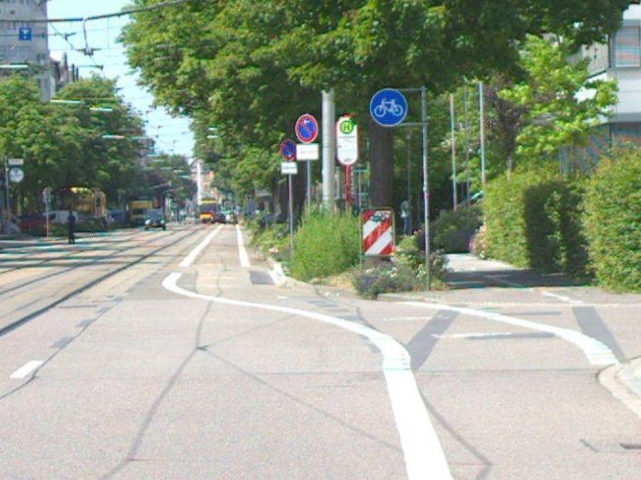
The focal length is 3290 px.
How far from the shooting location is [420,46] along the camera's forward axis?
52.8m

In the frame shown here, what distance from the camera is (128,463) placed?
20119 millimetres

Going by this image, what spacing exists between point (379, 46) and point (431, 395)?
26.9 meters

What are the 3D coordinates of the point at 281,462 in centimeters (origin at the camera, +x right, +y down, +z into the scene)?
(-24, 137, 2040)

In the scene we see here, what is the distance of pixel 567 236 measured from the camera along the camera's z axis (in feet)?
211

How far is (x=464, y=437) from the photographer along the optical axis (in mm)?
22735

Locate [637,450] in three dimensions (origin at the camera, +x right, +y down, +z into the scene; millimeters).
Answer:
(2072, 1369, 21524)

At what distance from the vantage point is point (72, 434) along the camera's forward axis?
885 inches

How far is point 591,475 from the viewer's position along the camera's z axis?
19.8 m

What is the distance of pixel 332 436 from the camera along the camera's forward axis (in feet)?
73.9

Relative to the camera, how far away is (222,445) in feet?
70.8

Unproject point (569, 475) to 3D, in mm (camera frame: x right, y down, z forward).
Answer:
(1489, 1401, 19712)

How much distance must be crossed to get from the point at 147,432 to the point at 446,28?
29.9 metres

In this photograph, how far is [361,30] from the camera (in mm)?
57681
